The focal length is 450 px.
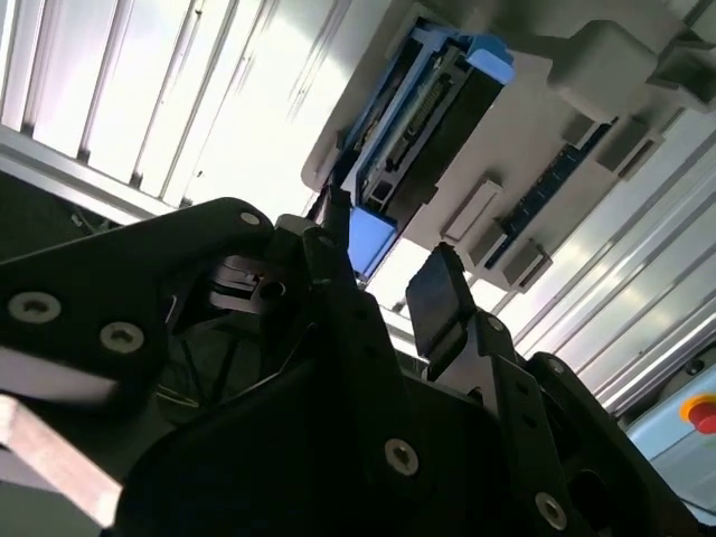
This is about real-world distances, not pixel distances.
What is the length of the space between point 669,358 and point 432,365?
0.429m

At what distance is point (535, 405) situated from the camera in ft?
0.290

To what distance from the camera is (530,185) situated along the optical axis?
1.098 feet

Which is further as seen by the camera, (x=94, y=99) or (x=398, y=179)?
(x=94, y=99)

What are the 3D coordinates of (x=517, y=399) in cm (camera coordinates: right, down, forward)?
(3.2, 2.6, 8.7)

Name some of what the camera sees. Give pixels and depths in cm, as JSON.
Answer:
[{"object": "disk", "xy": [431, 112], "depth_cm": 16.6}]

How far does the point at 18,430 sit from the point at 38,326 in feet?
0.048

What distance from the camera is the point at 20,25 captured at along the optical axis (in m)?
0.287

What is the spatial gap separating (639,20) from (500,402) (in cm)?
30.8

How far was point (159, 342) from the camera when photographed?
0.066 metres

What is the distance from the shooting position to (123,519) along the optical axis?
0.051 metres

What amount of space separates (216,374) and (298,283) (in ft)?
4.276

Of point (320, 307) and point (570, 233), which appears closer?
point (320, 307)

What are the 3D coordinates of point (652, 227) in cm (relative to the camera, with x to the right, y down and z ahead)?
(24.5, -3.2, 36.3)

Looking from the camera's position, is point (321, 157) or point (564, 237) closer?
point (321, 157)

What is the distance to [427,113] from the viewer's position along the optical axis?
0.166 meters

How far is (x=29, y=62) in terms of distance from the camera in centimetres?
29.7

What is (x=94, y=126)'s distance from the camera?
1.050ft
